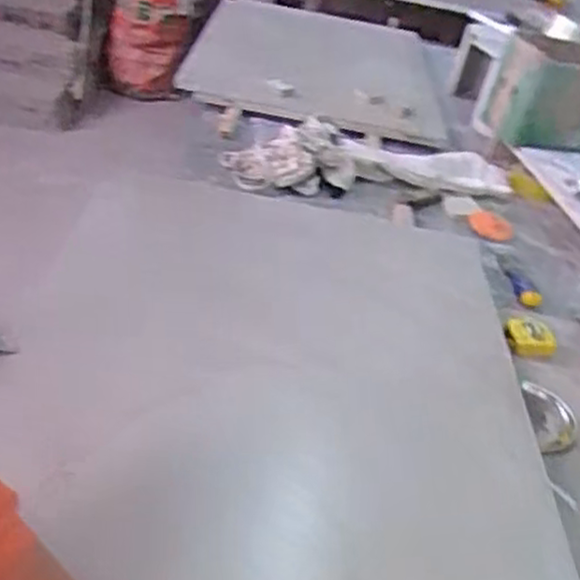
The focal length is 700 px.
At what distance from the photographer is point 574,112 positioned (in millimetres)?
1434

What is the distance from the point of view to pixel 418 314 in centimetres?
87.4

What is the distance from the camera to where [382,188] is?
130.8cm

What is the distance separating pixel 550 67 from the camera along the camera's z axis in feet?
4.553

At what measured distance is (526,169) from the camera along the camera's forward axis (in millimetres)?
1410

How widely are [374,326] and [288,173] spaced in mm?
486

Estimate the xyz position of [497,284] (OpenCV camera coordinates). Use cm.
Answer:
(30.9, 0.0, 108.4)

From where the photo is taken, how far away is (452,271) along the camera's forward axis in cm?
102.3

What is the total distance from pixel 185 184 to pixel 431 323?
0.484 meters

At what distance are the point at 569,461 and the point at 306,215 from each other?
1.661ft

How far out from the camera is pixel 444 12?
2645mm

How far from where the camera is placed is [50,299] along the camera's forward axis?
7.669 ft

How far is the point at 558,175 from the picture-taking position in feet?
4.313

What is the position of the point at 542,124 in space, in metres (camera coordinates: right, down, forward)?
(0.489, -0.308, 1.478)

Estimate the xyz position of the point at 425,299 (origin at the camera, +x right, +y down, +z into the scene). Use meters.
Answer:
(0.170, 0.018, 0.907)
